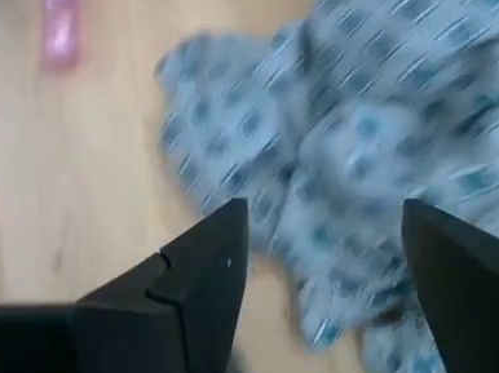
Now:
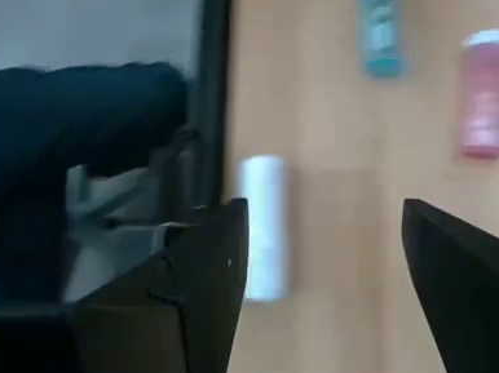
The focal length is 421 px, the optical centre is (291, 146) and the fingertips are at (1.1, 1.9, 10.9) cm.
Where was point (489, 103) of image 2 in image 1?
[65, 27]
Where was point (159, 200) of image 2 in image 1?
out of view
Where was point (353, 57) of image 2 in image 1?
out of view
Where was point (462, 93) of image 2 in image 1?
[42, 18]
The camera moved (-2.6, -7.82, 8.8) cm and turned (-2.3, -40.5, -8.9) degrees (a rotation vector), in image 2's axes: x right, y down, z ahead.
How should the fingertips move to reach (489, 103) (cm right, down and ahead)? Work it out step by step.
Same point in image 1: (65, 27)
Lens distortion: small
With the camera's turn undone = (65, 27) rotated by (2.3, 40.5, 8.9) degrees = (402, 11)
Disparity in y = 11 − 103 = -92 px
Pixels from centre = 11 − 146 = -135 px
Depth = (focal length × move down − pixels from centre × move ahead) ÷ disparity = (421 × (-7.82) − (-135) × 8.8) ÷ (-92) = (-3292.22 − (-1188)) ÷ (-92) = -2104.22 ÷ (-92) = 22.9 cm
Right of the camera = (x − centre x) × depth ÷ focal length = (489 − 291) × 22.9 ÷ 421 = 10.8 cm
Down from the camera = (y − centre y) × depth ÷ focal length = (103 − 146) × 22.9 ÷ 421 = -2.3 cm
From the fingertips = (right, down, depth) − fingertips = (10.8, -2.3, 22.9) − (1.1, 1.9, 10.9) = (9.7, -4.2, 12.0) cm
Would the fingertips close on that exact spot? no
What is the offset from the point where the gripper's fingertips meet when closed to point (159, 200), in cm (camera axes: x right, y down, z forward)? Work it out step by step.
Same point in image 1: out of view, so can't triangulate
Depth by eye ≈ 22.3 cm
Right of the camera = (x − centre x) × depth ÷ focal length = (159 − 291) × 22.3 ÷ 421 = -7.0 cm
Down from the camera = (y − centre y) × depth ÷ focal length = (200 − 146) × 22.3 ÷ 421 = 2.9 cm
From the fingertips = (right, down, depth) − fingertips = (-7.0, 2.9, 22.3) − (1.1, 1.9, 10.9) = (-8.1, 1.0, 11.4) cm
Would the fingertips close on that exact spot? no
